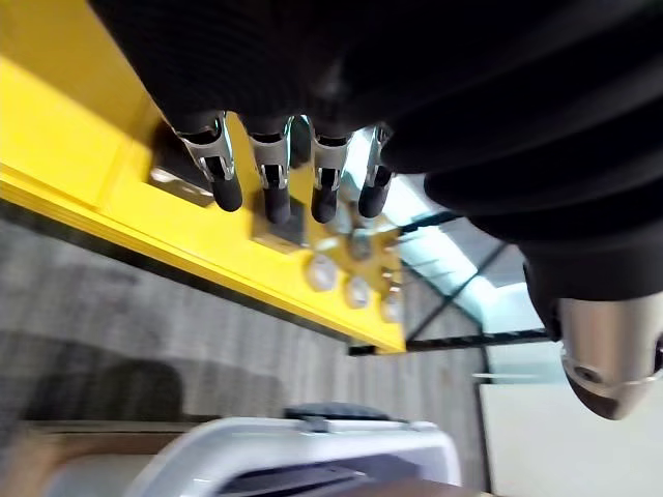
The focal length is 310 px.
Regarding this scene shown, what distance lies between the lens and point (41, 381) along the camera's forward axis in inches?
18.50

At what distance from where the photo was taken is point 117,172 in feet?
1.366

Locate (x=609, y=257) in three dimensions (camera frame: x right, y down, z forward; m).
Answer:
(0.055, -0.001, 0.063)

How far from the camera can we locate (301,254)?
662mm

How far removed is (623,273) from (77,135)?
0.524 m

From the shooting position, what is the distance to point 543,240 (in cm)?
6.6

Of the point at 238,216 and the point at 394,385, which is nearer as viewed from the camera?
the point at 238,216

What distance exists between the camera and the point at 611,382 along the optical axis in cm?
9.6

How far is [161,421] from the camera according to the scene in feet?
1.904

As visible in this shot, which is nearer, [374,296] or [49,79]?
[49,79]

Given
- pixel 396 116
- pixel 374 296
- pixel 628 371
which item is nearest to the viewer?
pixel 396 116

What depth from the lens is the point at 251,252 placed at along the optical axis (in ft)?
1.835

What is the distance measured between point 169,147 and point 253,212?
0.544ft

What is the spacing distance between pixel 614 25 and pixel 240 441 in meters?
0.201

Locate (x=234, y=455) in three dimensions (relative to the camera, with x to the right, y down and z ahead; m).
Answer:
(-0.054, 0.102, 0.163)

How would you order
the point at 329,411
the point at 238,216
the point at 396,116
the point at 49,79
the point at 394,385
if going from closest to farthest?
1. the point at 396,116
2. the point at 329,411
3. the point at 49,79
4. the point at 238,216
5. the point at 394,385

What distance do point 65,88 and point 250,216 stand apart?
0.951ft

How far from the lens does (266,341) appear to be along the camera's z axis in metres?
0.806

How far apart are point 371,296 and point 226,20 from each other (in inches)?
31.25

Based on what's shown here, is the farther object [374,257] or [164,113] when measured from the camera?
[374,257]

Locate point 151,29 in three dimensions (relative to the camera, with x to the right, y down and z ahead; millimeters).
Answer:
(-38, -47, 64)

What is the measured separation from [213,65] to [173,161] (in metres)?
0.465

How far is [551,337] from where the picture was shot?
106 millimetres
